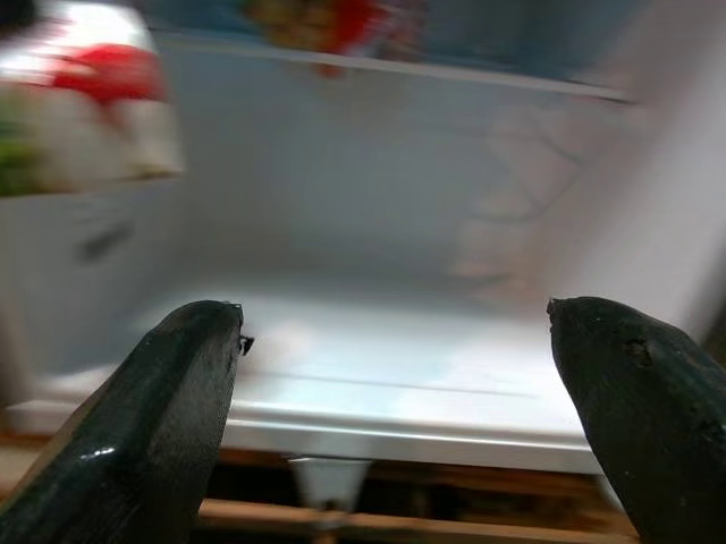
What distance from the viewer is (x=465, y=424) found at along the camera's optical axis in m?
0.26

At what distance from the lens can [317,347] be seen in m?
0.31

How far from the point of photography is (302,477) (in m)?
0.26

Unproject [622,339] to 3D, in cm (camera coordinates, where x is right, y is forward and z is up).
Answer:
(4.2, 7.5, -1.2)

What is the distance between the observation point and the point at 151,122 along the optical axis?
0.596 feet

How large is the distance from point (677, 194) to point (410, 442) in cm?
19.5

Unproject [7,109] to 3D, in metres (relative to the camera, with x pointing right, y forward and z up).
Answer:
(-0.117, 0.150, 0.052)

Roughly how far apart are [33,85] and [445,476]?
27.1 cm

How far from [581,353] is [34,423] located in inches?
10.92

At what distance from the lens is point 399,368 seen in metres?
0.30

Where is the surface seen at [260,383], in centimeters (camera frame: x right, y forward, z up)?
(-6.2, 27.2, -6.8)

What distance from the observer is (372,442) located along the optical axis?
0.848 ft

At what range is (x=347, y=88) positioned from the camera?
36.0 cm

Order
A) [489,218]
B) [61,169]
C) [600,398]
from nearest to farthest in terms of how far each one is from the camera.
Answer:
1. [600,398]
2. [61,169]
3. [489,218]

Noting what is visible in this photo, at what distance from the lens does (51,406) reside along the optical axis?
245 mm

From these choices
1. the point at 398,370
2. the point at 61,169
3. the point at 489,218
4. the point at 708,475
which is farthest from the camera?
the point at 489,218

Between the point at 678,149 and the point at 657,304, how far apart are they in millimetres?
82

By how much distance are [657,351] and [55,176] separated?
7.46 inches

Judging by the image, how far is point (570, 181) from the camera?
0.34 m

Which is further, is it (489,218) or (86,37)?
(489,218)

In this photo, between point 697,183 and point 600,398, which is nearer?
point 600,398

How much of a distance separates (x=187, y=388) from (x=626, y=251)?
0.902 ft

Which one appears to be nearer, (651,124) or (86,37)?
(86,37)
